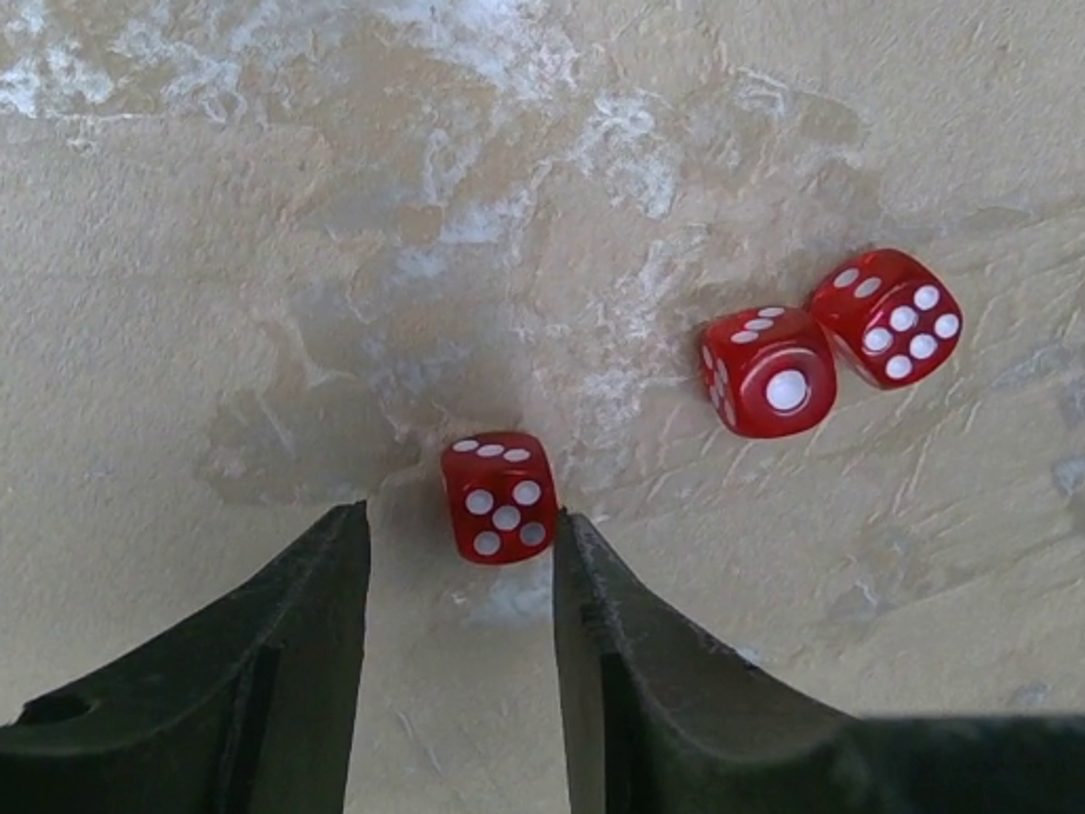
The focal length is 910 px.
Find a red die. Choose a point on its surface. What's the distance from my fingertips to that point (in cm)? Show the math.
Where the fingertips would meet: pixel (458, 528), depth: about 14.8 cm
Red die: pixel (496, 464), depth: about 14.4 cm
Forward = object depth - fingertip depth = 14.4 - 14.8 = -0.4 cm
Right of the fingertips: about 0.6 cm
Down from the fingertips: about -1.1 cm
Straight-line distance = sqrt(forward^2 + right^2 + down^2) = sqrt((-0.4)^2 + 0.6^2 + (-1.1)^2) = 1.3 cm
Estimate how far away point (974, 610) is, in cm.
18.8
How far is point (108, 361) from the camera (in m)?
0.148
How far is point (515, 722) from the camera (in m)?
0.182
